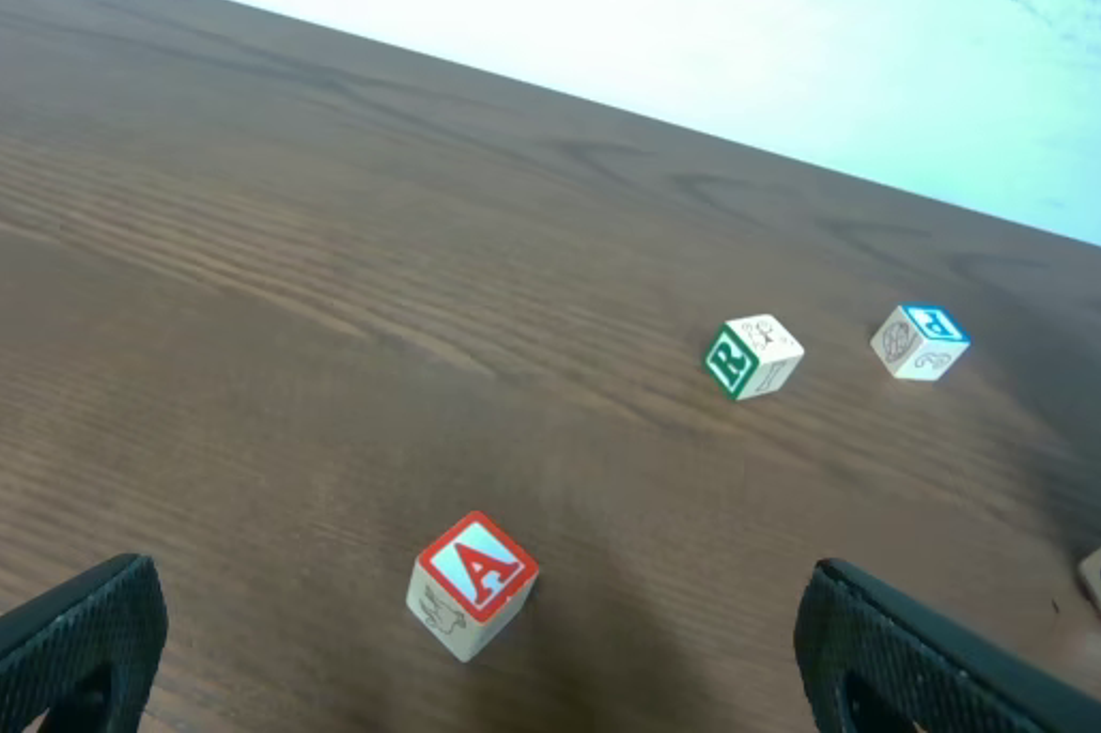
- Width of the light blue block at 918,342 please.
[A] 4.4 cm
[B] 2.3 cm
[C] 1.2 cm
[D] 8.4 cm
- A
